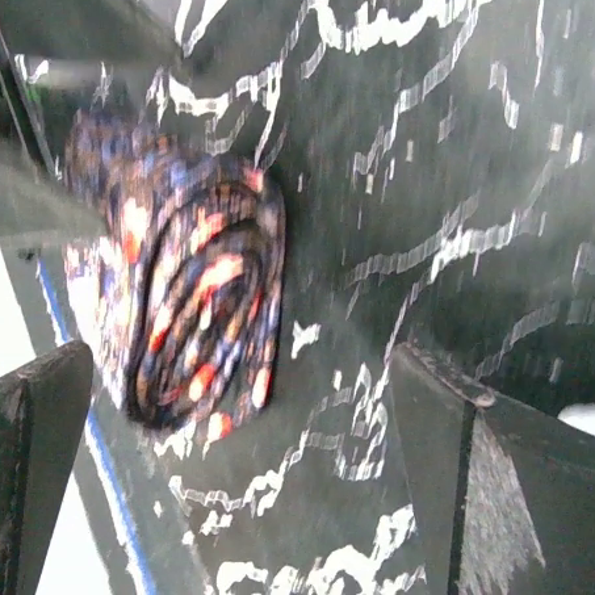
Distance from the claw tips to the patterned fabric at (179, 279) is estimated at 5 cm.
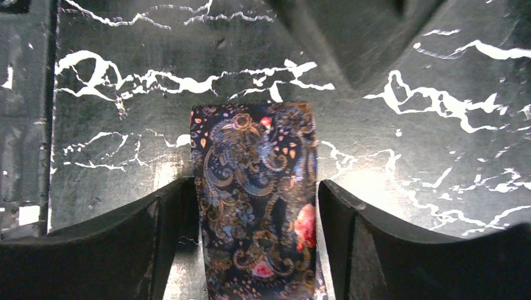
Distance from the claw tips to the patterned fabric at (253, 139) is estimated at 4 cm.
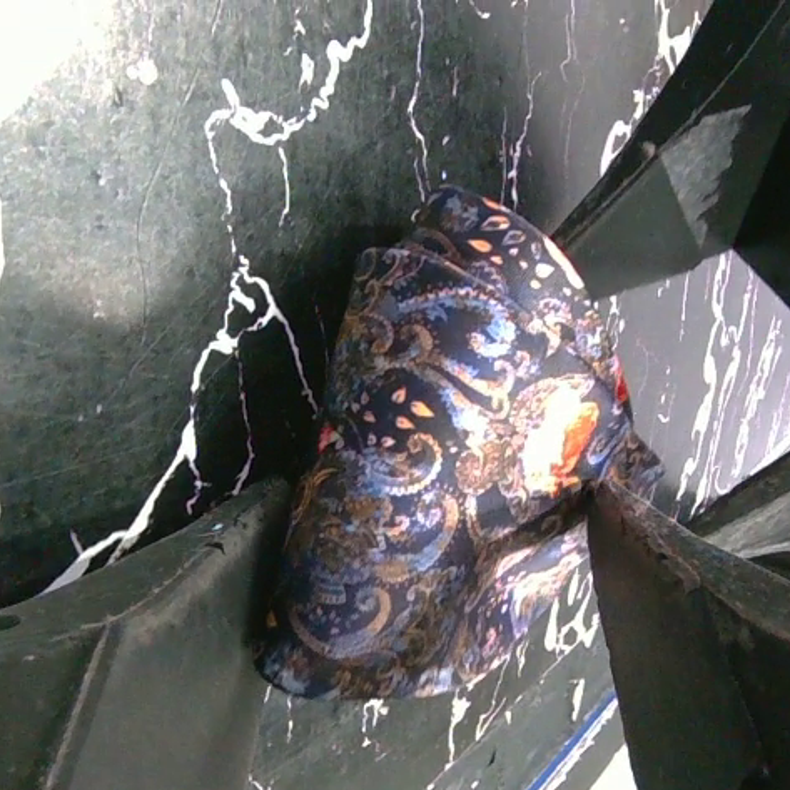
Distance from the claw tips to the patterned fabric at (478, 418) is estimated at 3 cm.
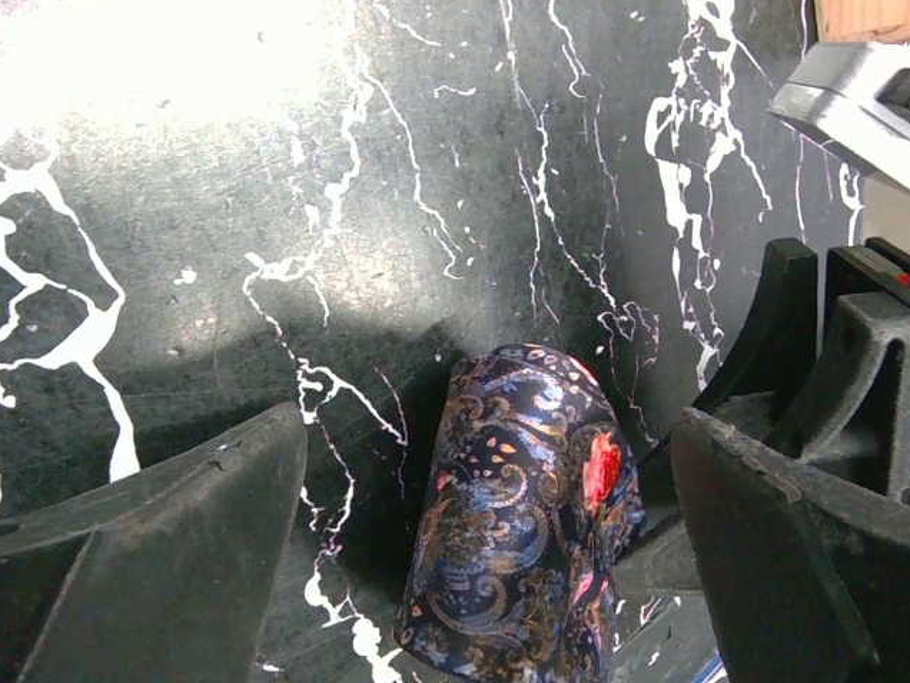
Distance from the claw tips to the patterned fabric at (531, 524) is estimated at 3 cm.
